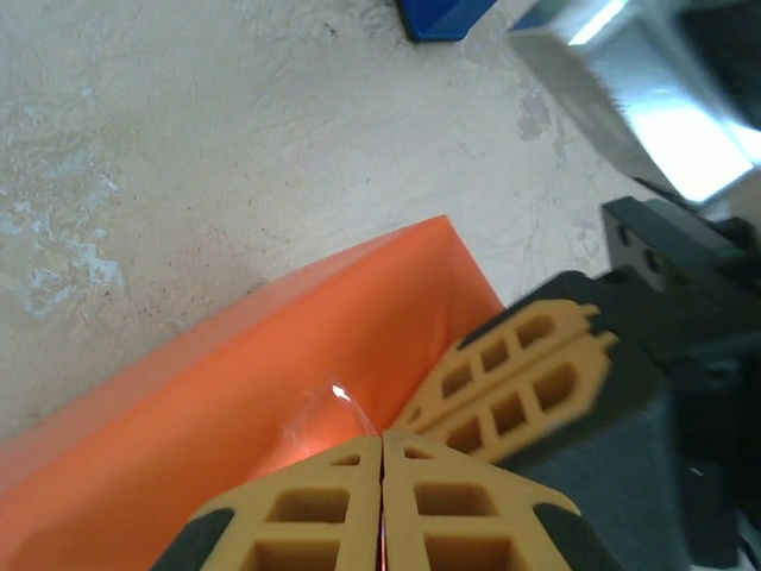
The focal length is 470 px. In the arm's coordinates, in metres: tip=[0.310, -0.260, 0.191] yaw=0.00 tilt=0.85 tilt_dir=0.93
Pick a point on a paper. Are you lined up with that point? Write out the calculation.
Paper: pixel (238, 393)
Where the gripper would land if lowered vertically: (327, 438)
Offset right in the image ≈ -0.022 m
Offset up in the image ≈ 0.011 m
Image right, in the arm's axes = (cos(yaw), sin(yaw)) = (cos(0.00), sin(0.00)) = (1.000, 0.000)
Image up, in the arm's axes = (-sin(yaw), cos(yaw)) = (0.000, 1.000)
Move = offset right · image right + offset up · image up = -0.022 · (1.000, 0.000) + 0.011 · (0.000, 1.000) = (-0.022, 0.011) m
Target = tip + move = (0.310, -0.260) + (-0.022, 0.011) = (0.288, -0.249) m
Length of the move = √((-0.022)² + 0.011²) = 0.025 m
Lined up (within 0.02 m)? 0.025 ≥ 0.02, so no
